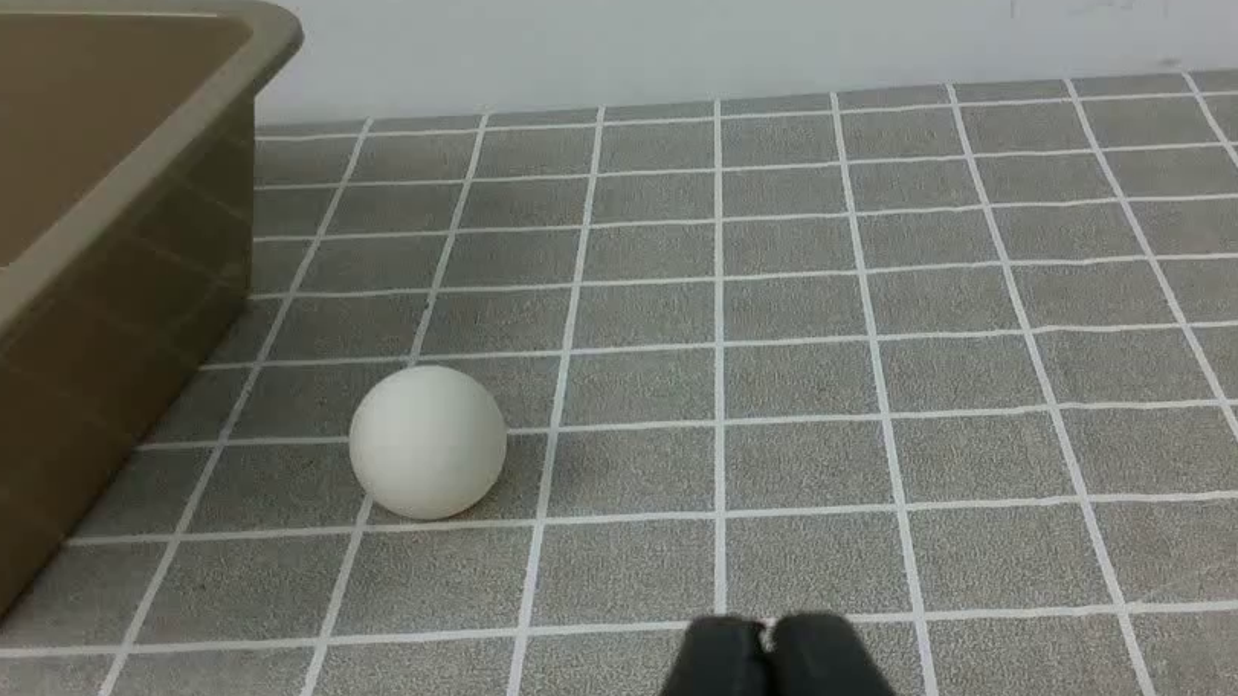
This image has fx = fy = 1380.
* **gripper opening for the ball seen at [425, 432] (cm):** 4.0
